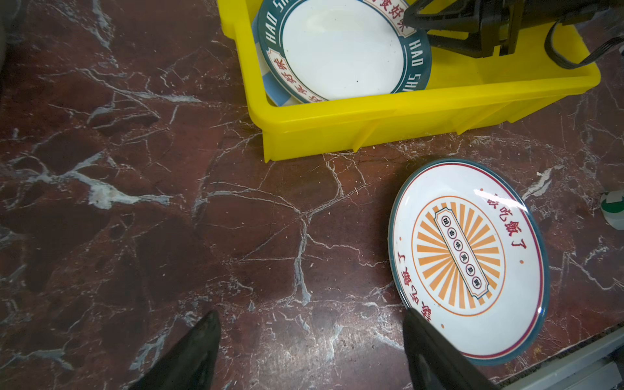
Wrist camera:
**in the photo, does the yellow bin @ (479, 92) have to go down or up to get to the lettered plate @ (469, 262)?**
down

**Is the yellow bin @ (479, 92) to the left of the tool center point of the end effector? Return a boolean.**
false

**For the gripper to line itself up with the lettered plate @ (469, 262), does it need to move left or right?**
right

